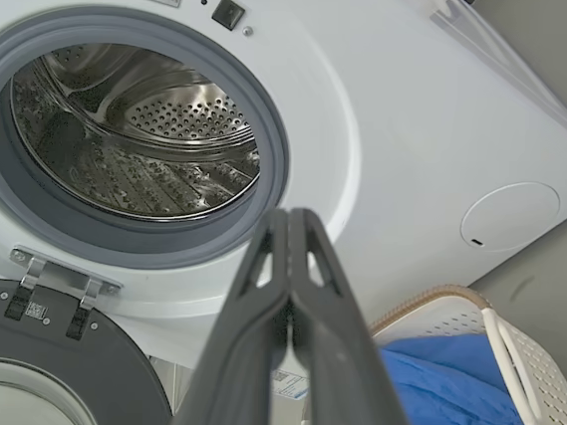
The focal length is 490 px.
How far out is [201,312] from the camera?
679 millimetres

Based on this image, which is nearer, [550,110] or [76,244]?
[550,110]

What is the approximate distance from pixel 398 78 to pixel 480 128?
0.356ft

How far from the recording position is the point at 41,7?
15.84 inches

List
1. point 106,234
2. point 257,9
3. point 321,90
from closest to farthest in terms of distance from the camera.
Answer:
1. point 257,9
2. point 321,90
3. point 106,234

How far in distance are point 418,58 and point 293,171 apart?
17.8cm

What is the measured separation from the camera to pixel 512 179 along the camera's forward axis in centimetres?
53.2

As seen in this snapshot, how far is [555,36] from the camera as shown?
0.761m

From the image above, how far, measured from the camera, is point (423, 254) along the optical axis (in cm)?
60.9

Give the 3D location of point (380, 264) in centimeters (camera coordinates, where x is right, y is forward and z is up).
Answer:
(11.9, 61.9, -6.4)

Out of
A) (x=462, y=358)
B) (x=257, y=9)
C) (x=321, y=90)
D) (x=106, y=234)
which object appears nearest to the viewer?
(x=257, y=9)

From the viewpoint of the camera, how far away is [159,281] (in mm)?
659

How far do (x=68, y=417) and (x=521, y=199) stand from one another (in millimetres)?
578

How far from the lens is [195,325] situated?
2.278ft

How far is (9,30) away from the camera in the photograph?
1.364 ft

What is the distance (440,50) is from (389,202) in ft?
0.589

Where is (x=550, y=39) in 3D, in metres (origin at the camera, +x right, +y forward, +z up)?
(0.424, 0.771, 0.277)

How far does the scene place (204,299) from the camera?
2.239 ft

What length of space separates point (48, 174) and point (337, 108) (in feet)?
1.265

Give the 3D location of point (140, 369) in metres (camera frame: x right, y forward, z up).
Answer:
(-0.187, 0.637, -0.202)

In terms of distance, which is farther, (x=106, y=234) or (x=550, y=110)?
(x=106, y=234)

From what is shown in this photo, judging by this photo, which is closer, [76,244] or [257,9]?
[257,9]

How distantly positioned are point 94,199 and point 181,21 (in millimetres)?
339
